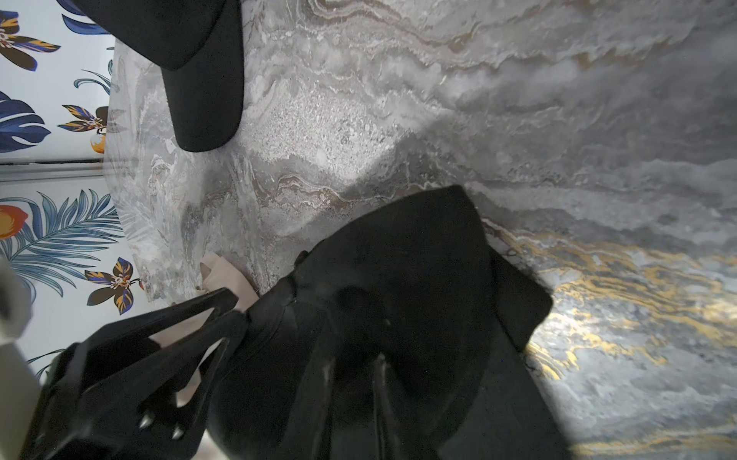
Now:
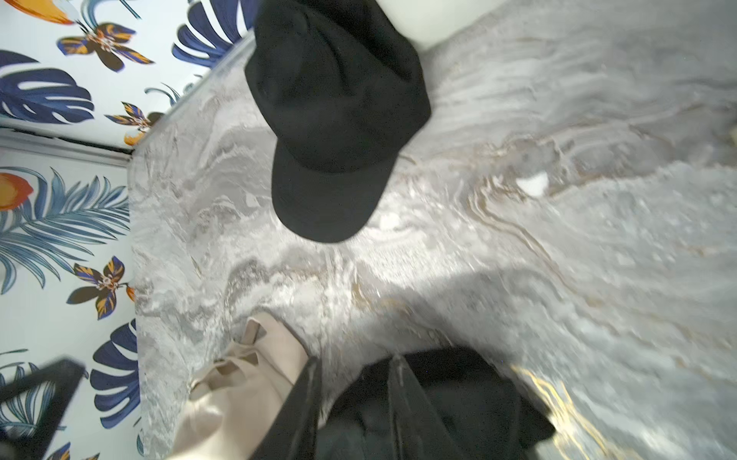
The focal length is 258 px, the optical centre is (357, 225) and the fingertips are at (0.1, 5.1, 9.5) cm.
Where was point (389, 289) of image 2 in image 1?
[278, 168]
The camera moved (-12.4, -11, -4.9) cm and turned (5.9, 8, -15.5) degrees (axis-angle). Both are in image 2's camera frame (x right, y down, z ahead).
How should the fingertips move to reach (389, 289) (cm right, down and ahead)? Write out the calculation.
Same point in image 1: (278, 168)
Lens distortion: small
With the camera's turn undone = (278, 168) rotated by (-5.9, -8, 15.5) degrees = (255, 169)
Disparity in x = 255 - 389 = -134 px
Pixels from centre = 255 - 357 = -102 px
Depth = (focal length · move right - pixels from centre · move ahead) / disparity = (258 · (-12.4) - (-102) · (-4.9)) / (-134) = (-3199.2 - 499.8) / (-134) = -3699 / (-134) = 27.6 cm
Right of the camera ≈ 3.5 cm
Down from the camera ≈ 6.5 cm
From the fingertips = (right, down, depth) - fingertips = (3.5, 6.5, 27.6) - (0.1, 5.1, 9.5) = (3.4, 1.4, 18.1) cm
If I closed now, would that point be between the fingertips? no
